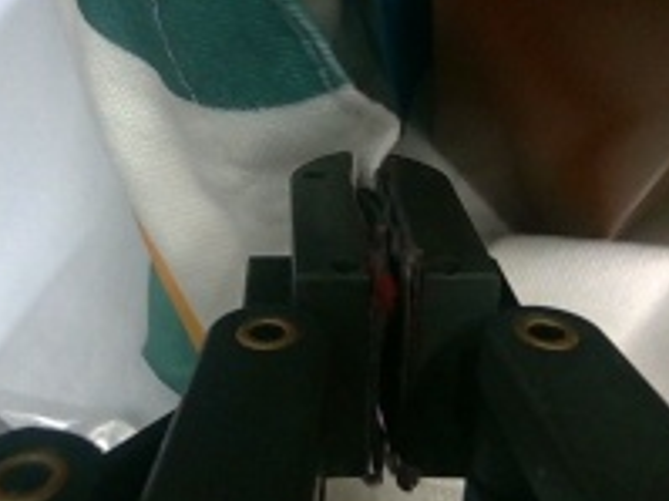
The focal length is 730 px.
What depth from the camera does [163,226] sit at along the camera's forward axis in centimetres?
9.9

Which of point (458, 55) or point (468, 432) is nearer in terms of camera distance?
point (468, 432)

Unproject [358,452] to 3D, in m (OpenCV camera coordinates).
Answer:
(0.002, 0.022, 0.083)

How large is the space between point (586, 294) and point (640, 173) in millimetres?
24

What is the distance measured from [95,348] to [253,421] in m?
0.14

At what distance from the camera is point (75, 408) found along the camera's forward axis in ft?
0.61

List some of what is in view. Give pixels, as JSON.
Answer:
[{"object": "bag", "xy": [257, 129]}]

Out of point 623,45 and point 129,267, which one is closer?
point 623,45

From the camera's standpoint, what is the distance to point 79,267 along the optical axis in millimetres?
198

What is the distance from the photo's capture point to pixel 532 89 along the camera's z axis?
13.2cm

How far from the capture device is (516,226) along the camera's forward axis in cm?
18.1

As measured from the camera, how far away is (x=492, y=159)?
0.17m

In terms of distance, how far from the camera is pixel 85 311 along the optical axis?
194mm

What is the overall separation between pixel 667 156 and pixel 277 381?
82mm

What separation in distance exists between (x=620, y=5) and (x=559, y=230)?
0.237ft

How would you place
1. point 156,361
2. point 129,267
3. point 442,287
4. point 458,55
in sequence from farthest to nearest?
point 129,267
point 156,361
point 458,55
point 442,287

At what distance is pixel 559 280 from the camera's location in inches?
5.52

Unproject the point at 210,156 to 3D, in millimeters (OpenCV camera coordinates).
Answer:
(-17, -13, 96)
